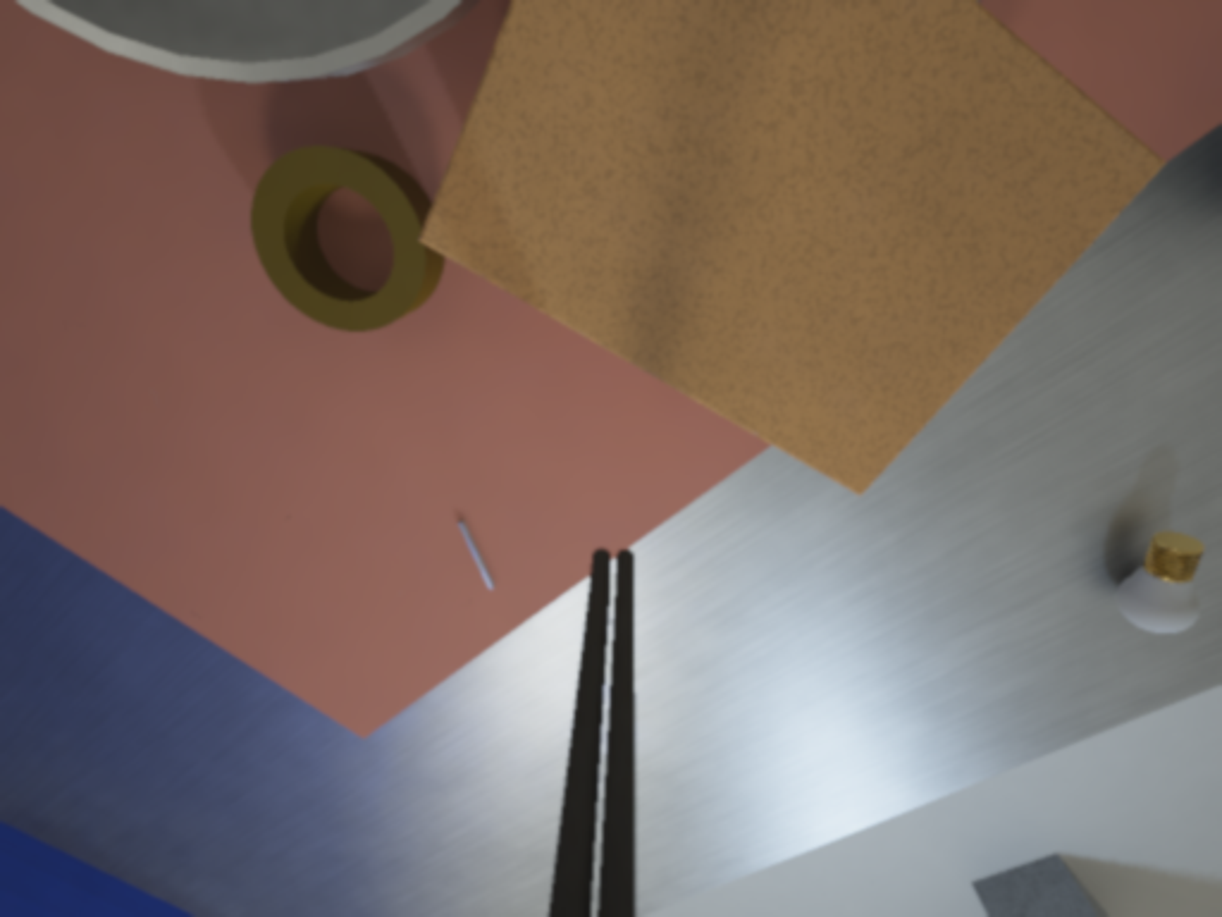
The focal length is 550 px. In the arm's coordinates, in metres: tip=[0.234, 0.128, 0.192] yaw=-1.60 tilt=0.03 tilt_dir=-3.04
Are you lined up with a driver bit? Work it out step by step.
Driver bit: at (476, 552)
Where the gripper would land: (621, 399)
Offset right in the image ≈ -0.060 m
Offset up in the image ≈ -0.066 m
Image right, in the arm's axes = (cos(yaw), sin(yaw)) = (cos(-1.60), sin(-1.60)) = (-0.029, -1.000)
Image up, in the arm's axes = (-sin(yaw), cos(yaw)) = (1.000, -0.029)
Move = offset right × image right + offset up × image up = -0.060 × (-0.029, -1.000) + (-0.066) × (1.000, -0.029) = (-0.064, 0.062) m
Goal = tip + move = (0.234, 0.128) + (-0.064, 0.062) = (0.170, 0.190) m
Distance to move = √((-0.064)² + 0.062²) = 0.089 m
Lined up (within 0.02 m)? 0.089 ≥ 0.02, so no
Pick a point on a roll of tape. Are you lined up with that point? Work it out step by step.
Roll of tape: at (304, 256)
Where the gripper would land: (621, 399)
Offset right in the image ≈ -0.098 m
Offset up in the image ≈ 0.050 m
Image right, in the arm's axes = (cos(yaw), sin(yaw)) = (cos(-1.60), sin(-1.60)) = (-0.029, -1.000)
Image up, in the arm's axes = (-sin(yaw), cos(yaw)) = (1.000, -0.029)
Move = offset right × image right + offset up × image up = -0.098 × (-0.029, -1.000) + 0.050 × (1.000, -0.029) = (0.053, 0.097) m
Goal = tip + move = (0.234, 0.128) + (0.053, 0.097) = (0.287, 0.225) m
Distance to move = √(0.053² + 0.097²) = 0.111 m
Lined up (within 0.02 m)? 0.111 ≥ 0.02, so no
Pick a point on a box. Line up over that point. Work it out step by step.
Box: at (784, 199)
Where the gripper would land: (621, 399)
Offset right in the image ≈ 0.029 m
Offset up in the image ≈ 0.067 m
Image right, in the arm's axes = (cos(yaw), sin(yaw)) = (cos(-1.60), sin(-1.60)) = (-0.029, -1.000)
Image up, in the arm's axes = (-sin(yaw), cos(yaw)) = (1.000, -0.029)
Move = offset right × image right + offset up × image up = 0.029 × (-0.029, -1.000) + 0.067 × (1.000, -0.029) = (0.066, -0.031) m
Goal = tip + move = (0.234, 0.128) + (0.066, -0.031) = (0.300, 0.097) m
Distance to move = √(0.066² + (-0.031)²) = 0.073 m
Already lined up (within 0.02 m)? 0.073 ≥ 0.02, so no
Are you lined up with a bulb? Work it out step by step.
Bulb: at (1163, 586)
Where the gripper would land: (621, 399)
Offset right in the image ≈ 0.203 m
Offset up in the image ≈ -0.066 m
Image right, in the arm's axes = (cos(yaw), sin(yaw)) = (cos(-1.60), sin(-1.60)) = (-0.029, -1.000)
Image up, in the arm's axes = (-sin(yaw), cos(yaw)) = (1.000, -0.029)
Move = offset right × image right + offset up × image up = 0.203 × (-0.029, -1.000) + (-0.066) × (1.000, -0.029) = (-0.072, -0.201) m
Goal = tip + move = (0.234, 0.128) + (-0.072, -0.201) = (0.162, -0.073) m
Distance to move = √((-0.072)² + (-0.201)²) = 0.214 m
Lined up (within 0.02 m)? 0.214 ≥ 0.02, so no
